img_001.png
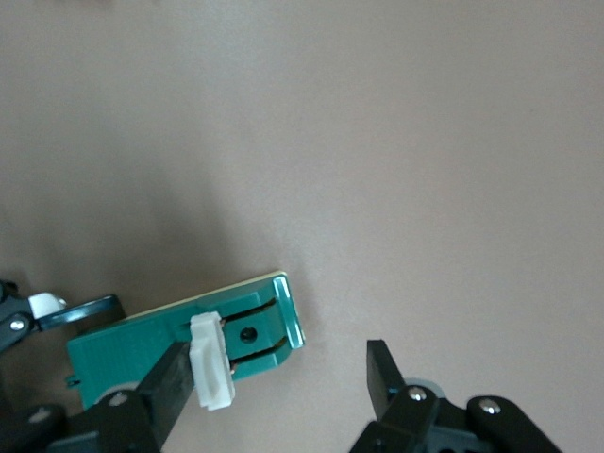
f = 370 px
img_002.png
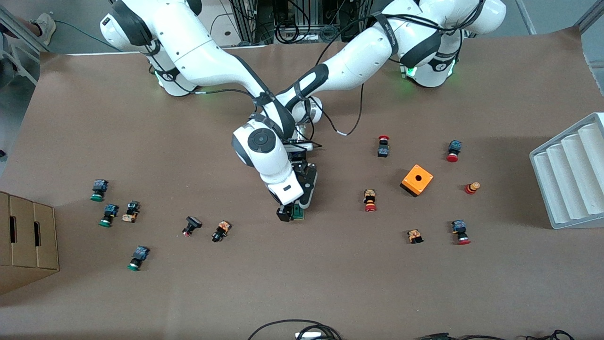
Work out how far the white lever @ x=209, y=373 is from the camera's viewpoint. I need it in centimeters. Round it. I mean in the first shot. 14 cm
